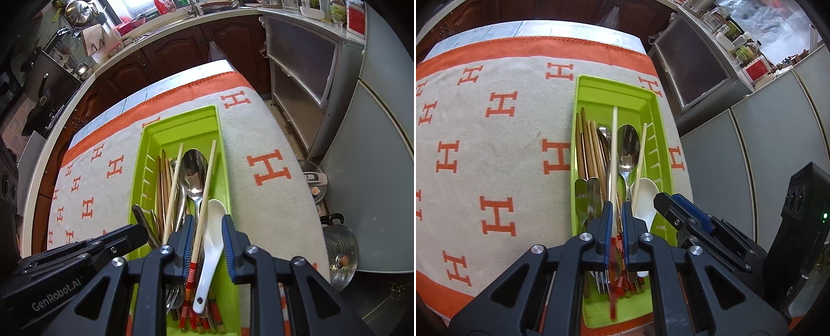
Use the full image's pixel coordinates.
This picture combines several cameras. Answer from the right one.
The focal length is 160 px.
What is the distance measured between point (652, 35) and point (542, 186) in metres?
1.106

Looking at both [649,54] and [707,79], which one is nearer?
[707,79]

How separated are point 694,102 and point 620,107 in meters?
0.523

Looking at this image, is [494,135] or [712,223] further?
[494,135]

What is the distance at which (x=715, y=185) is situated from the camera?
0.543 metres

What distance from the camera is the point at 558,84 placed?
21.0 centimetres

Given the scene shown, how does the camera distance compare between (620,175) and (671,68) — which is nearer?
(620,175)

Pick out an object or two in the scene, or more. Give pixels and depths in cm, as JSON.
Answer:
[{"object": "tray", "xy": [664, 155], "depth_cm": 19.6}]

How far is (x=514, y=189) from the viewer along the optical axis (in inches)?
5.98

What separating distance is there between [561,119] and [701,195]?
24.55 inches

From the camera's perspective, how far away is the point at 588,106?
217mm

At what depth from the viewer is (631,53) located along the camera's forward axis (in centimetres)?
30.4

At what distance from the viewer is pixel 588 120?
8.26 inches

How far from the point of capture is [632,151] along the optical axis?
0.199 meters

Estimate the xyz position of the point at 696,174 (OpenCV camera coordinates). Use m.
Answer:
(0.337, 0.054, 0.638)

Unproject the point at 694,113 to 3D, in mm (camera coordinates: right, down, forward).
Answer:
(348, -223, 648)

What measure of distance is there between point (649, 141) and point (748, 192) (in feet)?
1.518

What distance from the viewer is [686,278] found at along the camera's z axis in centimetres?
5.8
